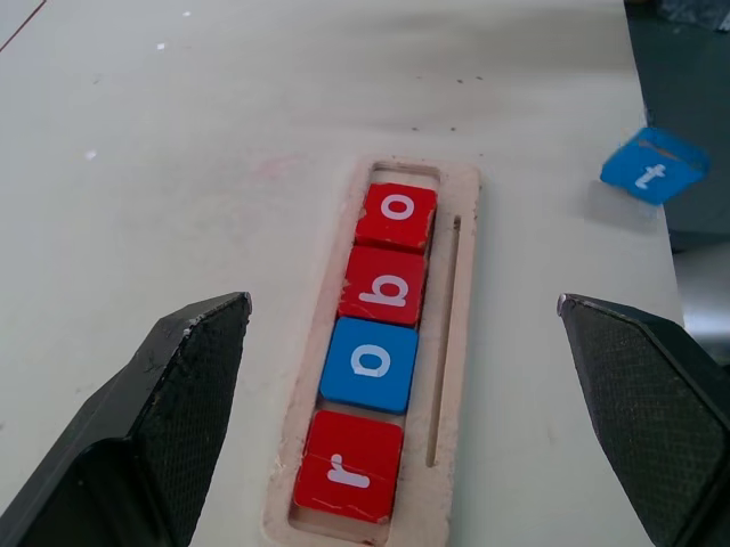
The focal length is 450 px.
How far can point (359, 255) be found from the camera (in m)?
0.18

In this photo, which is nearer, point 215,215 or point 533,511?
point 533,511

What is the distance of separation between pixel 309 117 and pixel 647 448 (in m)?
0.21

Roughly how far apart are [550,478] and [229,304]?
0.12 meters

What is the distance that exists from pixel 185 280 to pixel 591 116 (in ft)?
0.72

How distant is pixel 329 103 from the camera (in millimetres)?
244

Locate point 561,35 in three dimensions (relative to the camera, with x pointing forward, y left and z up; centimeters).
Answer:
(27.2, -12.1, 14.6)

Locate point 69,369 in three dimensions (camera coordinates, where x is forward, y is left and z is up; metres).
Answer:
(0.171, 0.113, -0.037)

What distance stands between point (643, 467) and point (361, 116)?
20.8cm

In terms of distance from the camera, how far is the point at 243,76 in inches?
9.97

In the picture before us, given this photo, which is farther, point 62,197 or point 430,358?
point 62,197

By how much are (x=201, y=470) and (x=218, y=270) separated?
5.04 inches

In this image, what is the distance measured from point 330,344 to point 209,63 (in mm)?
189

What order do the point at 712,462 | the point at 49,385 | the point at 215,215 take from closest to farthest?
1. the point at 712,462
2. the point at 49,385
3. the point at 215,215

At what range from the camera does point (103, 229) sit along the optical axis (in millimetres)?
203

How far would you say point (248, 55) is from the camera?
26.2 centimetres

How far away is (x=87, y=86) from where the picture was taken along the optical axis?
249mm

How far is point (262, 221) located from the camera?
206 millimetres

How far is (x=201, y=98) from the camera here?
0.802 feet

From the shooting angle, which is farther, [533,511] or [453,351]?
[453,351]

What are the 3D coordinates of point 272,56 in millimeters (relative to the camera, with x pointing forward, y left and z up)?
(262, 54, 128)

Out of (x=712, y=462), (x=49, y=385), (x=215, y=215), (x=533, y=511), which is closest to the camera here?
(x=712, y=462)

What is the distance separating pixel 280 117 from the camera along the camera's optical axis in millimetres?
238
